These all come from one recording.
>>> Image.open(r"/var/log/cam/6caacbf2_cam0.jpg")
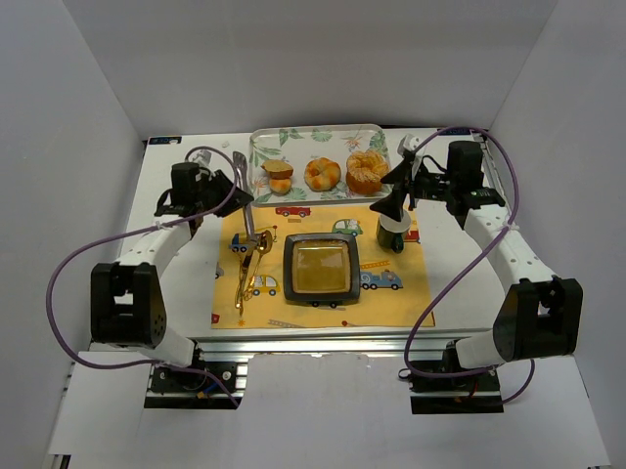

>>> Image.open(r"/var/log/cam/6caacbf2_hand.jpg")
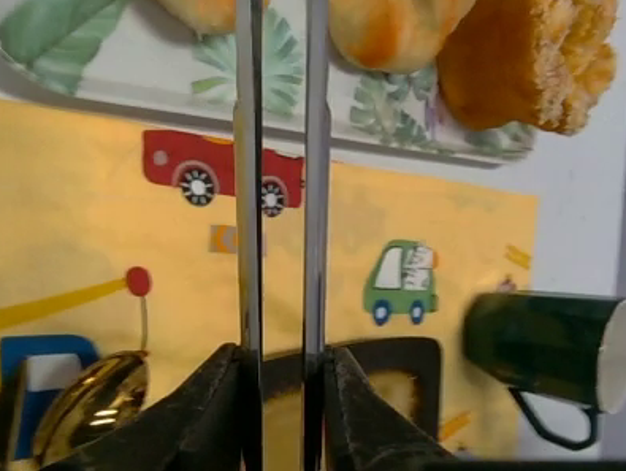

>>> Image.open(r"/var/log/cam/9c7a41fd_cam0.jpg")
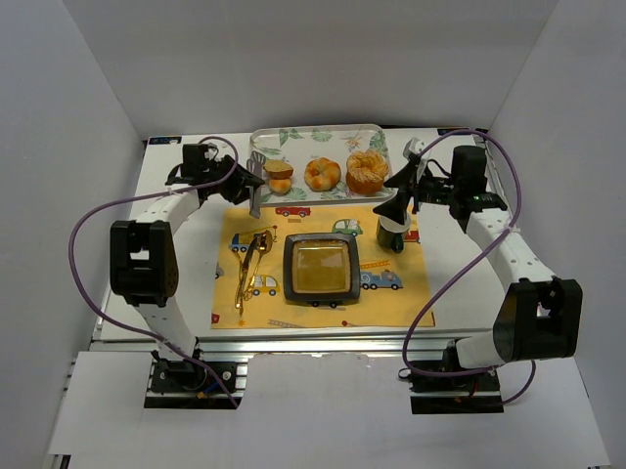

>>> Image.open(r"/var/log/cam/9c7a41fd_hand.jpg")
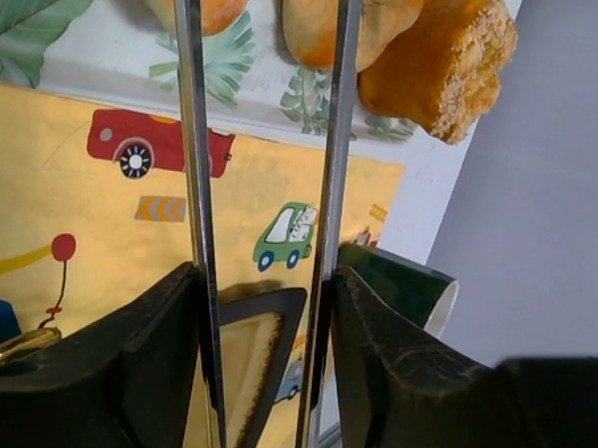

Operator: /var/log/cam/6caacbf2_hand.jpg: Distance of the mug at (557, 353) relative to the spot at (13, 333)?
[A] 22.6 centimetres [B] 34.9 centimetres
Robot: B
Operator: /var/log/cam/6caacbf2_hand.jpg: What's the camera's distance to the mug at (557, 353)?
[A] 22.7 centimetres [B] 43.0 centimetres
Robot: B
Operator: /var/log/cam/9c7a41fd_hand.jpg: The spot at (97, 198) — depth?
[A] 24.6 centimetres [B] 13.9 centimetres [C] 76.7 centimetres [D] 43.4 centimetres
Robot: A
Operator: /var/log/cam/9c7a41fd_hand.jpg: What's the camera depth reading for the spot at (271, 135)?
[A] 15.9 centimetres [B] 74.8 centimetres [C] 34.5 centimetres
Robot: C
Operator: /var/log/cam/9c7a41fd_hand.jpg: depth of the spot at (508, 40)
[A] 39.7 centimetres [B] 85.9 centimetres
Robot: A
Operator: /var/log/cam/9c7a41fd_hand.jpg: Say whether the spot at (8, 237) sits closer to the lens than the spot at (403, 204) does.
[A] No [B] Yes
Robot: B
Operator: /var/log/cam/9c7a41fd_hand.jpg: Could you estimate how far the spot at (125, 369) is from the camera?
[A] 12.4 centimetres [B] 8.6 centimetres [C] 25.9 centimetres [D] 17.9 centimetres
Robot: B
